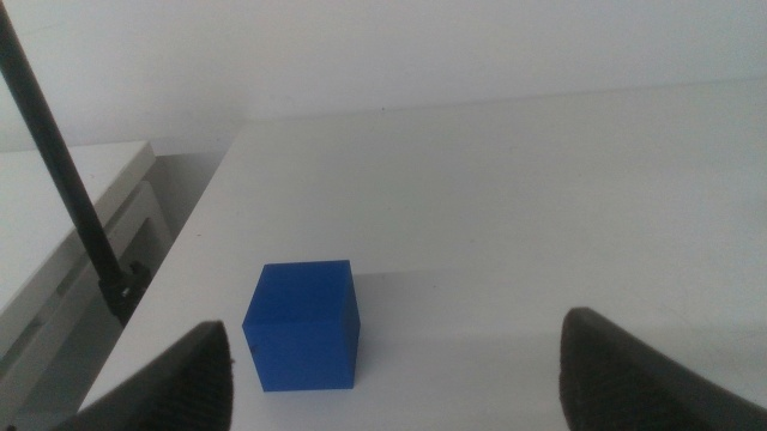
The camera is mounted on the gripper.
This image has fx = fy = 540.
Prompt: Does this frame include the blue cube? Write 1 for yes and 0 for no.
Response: 1

